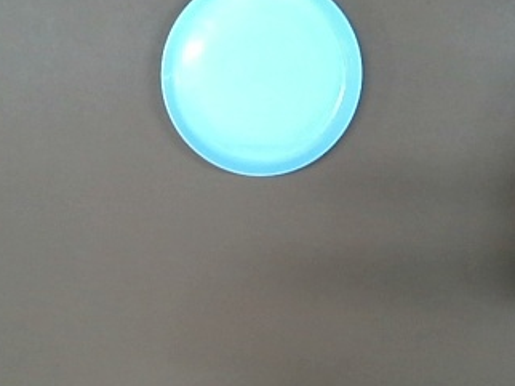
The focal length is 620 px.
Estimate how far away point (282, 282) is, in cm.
62.4
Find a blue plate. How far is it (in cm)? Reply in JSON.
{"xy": [259, 55], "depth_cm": 58.4}
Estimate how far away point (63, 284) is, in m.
0.626
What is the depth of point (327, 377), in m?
0.641
